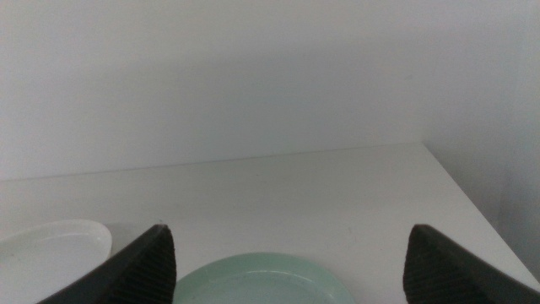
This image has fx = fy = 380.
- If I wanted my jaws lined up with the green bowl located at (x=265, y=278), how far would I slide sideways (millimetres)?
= 10 left
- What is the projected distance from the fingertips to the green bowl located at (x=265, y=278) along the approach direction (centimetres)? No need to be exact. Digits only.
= 22
